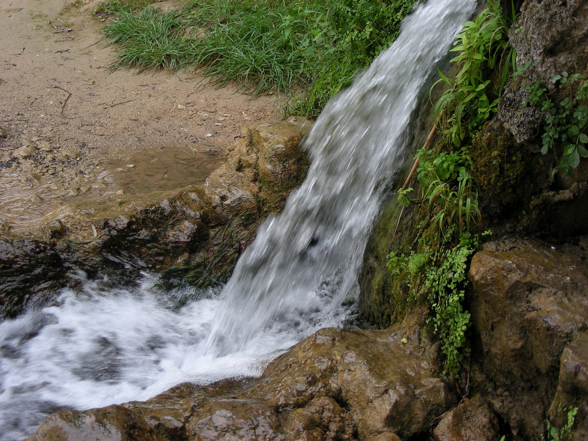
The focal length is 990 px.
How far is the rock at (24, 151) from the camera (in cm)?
350.0
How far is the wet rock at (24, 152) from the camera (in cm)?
350.0
